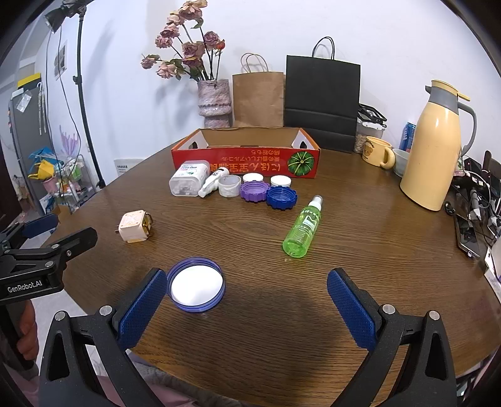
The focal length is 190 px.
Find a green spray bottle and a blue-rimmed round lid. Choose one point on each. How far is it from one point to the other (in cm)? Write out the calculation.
Green spray bottle: at (296, 243), depth ≈ 22.4 cm
Blue-rimmed round lid: at (195, 281), depth ≈ 20.7 cm
Difference across the image ≈ 12.6 cm
Depth difference = 22.4 - 20.7 = 1.7 cm
Straight-line distance = √(difference across the image² + depth difference²) = √(12.6² + 1.7²) = 12.7 cm
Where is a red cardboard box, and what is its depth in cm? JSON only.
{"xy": [270, 151], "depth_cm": 37.9}
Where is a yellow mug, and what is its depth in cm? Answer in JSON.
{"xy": [376, 150], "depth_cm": 47.5}
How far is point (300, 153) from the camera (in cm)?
37.7
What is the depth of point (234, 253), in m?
0.247
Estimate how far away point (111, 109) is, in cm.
86.9
